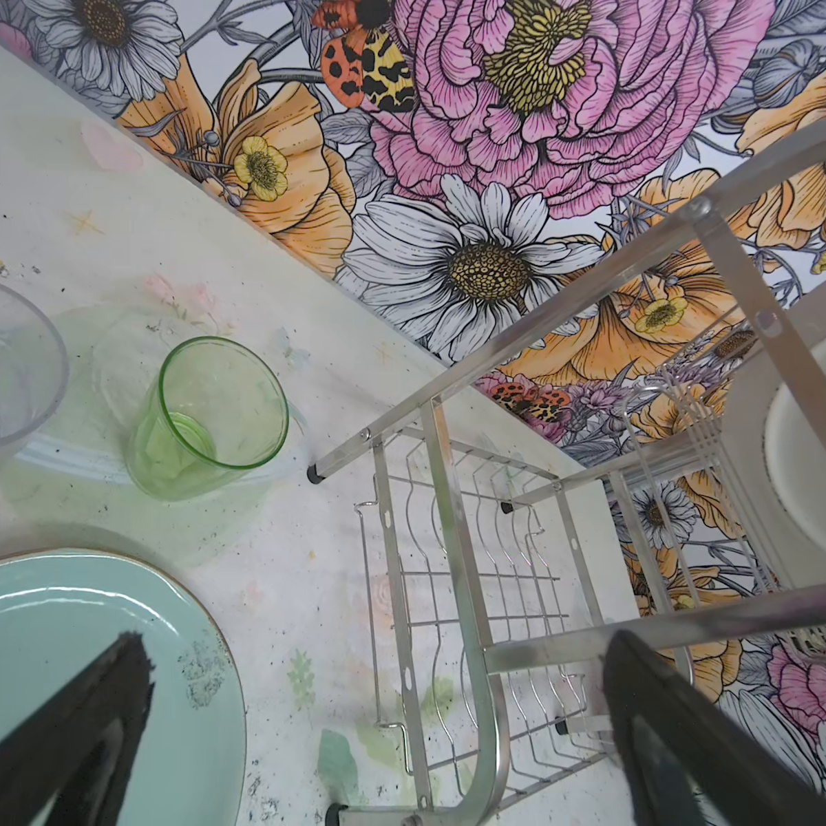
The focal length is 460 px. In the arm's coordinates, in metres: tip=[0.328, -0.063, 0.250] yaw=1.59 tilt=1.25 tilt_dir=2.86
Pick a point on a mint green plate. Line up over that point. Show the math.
Mint green plate: pixel (57, 644)
Where the gripper would land: (58, 745)
Error right in the picture ~ -0.017 m
Error up in the picture ~ 0.040 m
Picture right, in the arm's axes = (cos(yaw), sin(yaw)) = (cos(1.59), sin(1.59)) = (-0.019, 1.000)
Picture up, in the arm's axes = (-sin(yaw), cos(yaw)) = (-1.000, -0.019)
Move = error right * picture right + error up * picture up = -0.017 * (-0.019, 1.000) + 0.040 * (-1.000, -0.019) = (-0.040, -0.018) m
Target = tip + move = (0.328, -0.063) + (-0.040, -0.018) = (0.288, -0.081) m
Distance to move = sqrt((-0.040)**2 + (-0.018)**2) = 0.044 m
Lined up before the move (within 0.02 m)? 0.044 >= 0.02, so no
